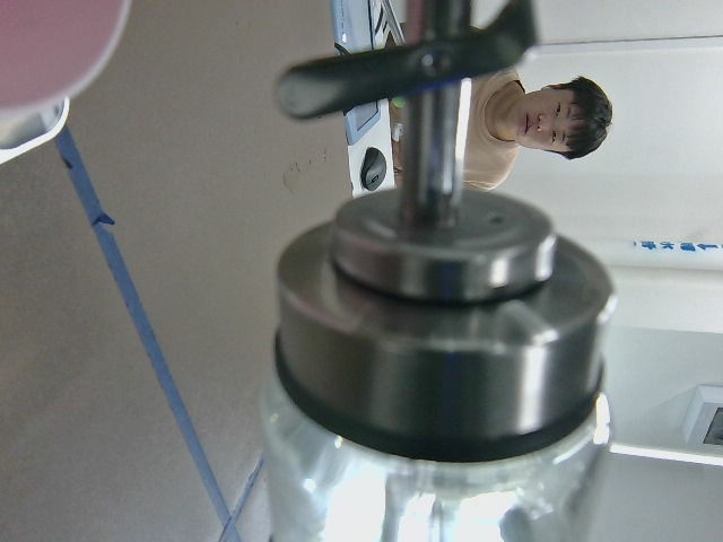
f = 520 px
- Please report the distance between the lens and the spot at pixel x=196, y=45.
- About 32.5 centimetres
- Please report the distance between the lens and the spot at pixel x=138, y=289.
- About 28.5 centimetres
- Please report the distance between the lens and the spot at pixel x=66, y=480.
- About 24.2 centimetres
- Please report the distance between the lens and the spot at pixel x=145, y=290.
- About 29.0 centimetres
